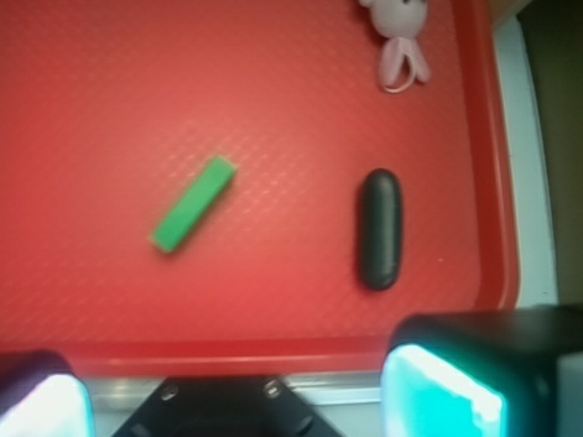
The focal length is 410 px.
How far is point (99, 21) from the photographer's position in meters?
0.261

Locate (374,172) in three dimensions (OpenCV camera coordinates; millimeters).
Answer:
(50, -28, 254)

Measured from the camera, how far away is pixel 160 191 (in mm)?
251

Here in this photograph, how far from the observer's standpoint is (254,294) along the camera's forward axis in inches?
9.95

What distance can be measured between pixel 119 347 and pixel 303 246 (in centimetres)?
12.9

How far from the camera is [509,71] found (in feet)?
1.023

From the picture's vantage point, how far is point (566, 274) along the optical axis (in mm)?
291

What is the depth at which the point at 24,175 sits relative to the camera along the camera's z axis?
9.33 inches

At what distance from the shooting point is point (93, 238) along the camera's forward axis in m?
0.239

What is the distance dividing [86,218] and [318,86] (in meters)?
0.175

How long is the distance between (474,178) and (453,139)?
0.031m

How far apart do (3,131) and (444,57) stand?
0.306m

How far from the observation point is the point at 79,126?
0.248 metres

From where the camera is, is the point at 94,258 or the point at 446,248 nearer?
the point at 94,258

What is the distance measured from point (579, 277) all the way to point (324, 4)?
0.255 meters

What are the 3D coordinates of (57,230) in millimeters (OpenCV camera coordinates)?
(-144, 7, 236)

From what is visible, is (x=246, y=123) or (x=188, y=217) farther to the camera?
(x=246, y=123)

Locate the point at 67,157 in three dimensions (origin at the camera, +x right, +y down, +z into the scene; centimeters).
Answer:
(-14.1, -3.9, 24.3)

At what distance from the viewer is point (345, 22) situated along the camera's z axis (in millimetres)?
291

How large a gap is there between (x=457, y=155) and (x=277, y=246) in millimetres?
140
